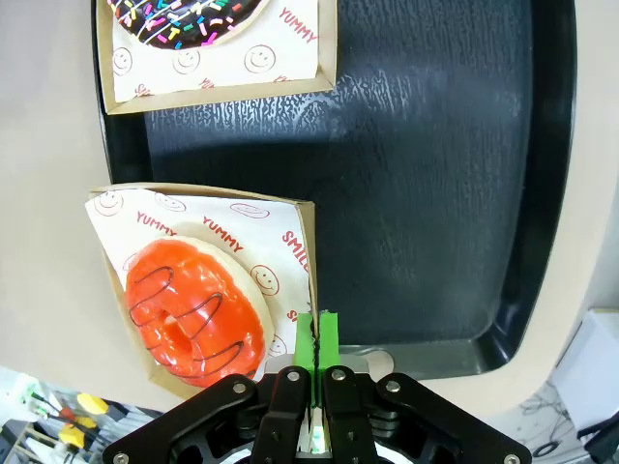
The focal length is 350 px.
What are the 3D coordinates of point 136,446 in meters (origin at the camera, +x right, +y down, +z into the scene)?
(-0.045, 0.053, 0.071)

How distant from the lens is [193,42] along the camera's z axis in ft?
0.483

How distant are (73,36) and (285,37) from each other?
156 mm

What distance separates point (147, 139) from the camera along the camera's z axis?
0.205 metres

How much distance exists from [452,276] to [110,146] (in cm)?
24.5

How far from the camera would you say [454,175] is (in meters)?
0.206

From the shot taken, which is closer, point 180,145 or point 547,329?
point 180,145

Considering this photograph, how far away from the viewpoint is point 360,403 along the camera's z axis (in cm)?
9.0

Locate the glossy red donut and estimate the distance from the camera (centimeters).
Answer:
(190,305), 14.6 centimeters

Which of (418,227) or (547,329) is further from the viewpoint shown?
(547,329)

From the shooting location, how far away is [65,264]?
259mm

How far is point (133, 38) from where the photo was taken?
0.520ft

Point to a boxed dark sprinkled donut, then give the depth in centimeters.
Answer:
(183, 20), 13.8 centimeters

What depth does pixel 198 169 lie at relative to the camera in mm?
213

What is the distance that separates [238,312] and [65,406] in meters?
0.799

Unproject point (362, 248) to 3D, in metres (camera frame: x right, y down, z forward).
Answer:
(0.032, 0.006, 0.232)

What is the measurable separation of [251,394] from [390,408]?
0.136 feet

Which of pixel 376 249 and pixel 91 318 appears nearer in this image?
pixel 376 249

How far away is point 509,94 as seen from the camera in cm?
18.1
